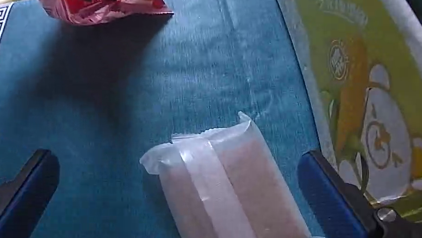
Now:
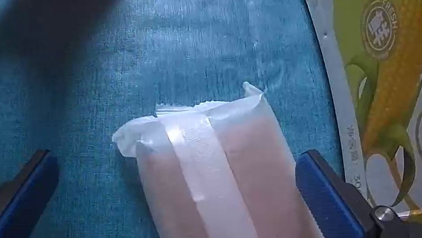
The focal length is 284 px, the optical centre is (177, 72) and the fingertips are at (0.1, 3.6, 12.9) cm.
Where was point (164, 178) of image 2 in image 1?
[180, 188]
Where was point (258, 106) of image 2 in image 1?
[248, 130]
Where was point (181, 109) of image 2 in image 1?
[191, 136]
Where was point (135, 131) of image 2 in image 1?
[157, 155]
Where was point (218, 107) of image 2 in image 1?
[218, 133]
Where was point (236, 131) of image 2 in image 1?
[231, 150]
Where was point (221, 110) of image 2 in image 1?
[220, 135]
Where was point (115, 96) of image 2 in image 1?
[140, 129]
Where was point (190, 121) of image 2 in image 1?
[197, 145]
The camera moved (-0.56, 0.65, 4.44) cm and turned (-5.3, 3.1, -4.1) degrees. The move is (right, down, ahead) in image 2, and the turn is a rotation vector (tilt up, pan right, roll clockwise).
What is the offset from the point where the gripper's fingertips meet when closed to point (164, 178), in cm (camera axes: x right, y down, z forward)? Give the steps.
In image 1: (180, 188)
Lens distortion: too large to triangulate
Estimated depth ≈ 10.7 cm
Right of the camera ≈ -0.5 cm
Down from the camera ≈ 4.2 cm
Offset = (right, down, depth) − fingertips = (-0.5, 4.2, 10.7) − (0.1, 3.6, 12.9) = (-0.6, 0.6, -2.2) cm
Is that point where the fingertips would close? yes
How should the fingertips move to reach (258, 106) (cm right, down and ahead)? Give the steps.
In image 1: (248, 130)
Lens distortion: small
Without the rotation = (248, 130) rotated by (5.3, -3.1, 4.1) degrees = (228, 107)
Parallax in x = 228 − 258 = -30 px
Pixels from centre = 228 − 177 = 51 px
Depth = (focal length × move right − pixels from centre × move ahead) / parallax = (284 × (-0.56) − 51 × 4.44) / (-30) = (-159.04 − 226.44) / (-30) = -385.48 / (-30) = 12.8 cm
Right of the camera ≈ 3.8 cm
Down from the camera ≈ 1.6 cm
Offset = (right, down, depth) − fingertips = (3.8, 1.6, 12.8) − (0.1, 3.6, 12.9) = (3.7, -2.0, -0.1) cm
Is that point where the fingertips would close? no
